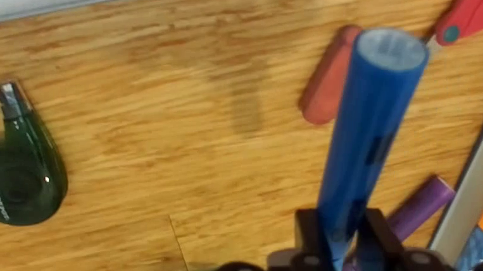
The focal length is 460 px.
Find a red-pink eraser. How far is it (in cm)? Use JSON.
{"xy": [320, 98], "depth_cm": 26.5}
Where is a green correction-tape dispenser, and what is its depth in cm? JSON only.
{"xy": [14, 166], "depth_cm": 25.2}
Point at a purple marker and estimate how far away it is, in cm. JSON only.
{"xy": [433, 194], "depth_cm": 32.4}
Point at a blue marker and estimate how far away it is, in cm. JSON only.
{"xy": [391, 54], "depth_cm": 11.1}
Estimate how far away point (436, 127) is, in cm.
30.6
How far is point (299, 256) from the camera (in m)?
0.129
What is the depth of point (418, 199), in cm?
33.0
